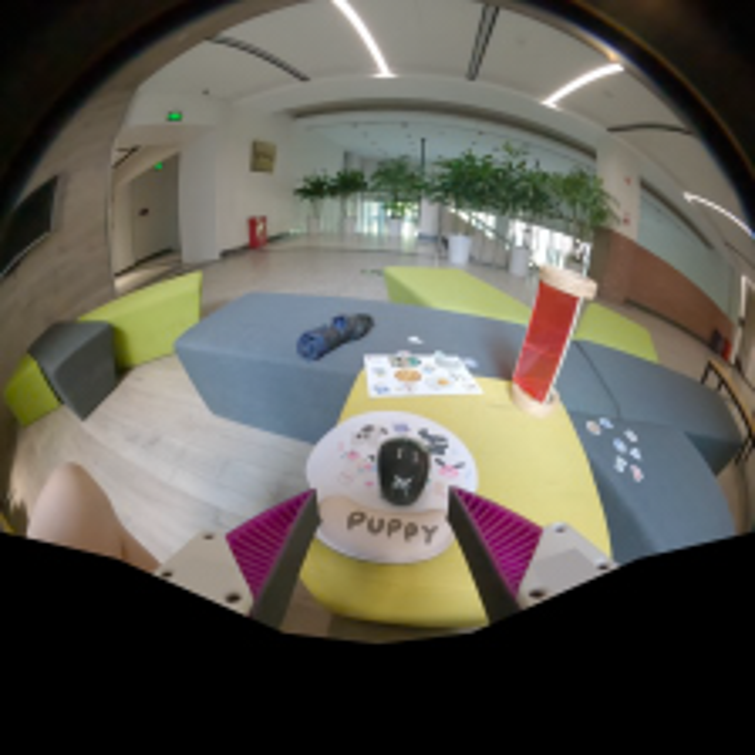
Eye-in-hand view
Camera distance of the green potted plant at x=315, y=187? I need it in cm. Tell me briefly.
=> About 543.7 cm from the camera.
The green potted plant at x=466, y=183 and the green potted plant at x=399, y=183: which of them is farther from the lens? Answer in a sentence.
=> It's the green potted plant at x=399, y=183.
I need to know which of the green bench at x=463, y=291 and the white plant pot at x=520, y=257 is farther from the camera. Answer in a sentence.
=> The farther one is the white plant pot.
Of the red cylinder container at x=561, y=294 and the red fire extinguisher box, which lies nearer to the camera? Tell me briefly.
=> The red cylinder container, I think.
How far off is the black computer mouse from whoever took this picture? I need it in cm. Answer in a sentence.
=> I'd say 32.9 cm.
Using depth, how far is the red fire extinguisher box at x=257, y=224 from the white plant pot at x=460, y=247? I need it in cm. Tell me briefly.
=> approx 358.6 cm
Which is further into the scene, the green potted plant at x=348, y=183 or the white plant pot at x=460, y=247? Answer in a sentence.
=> The green potted plant is further.
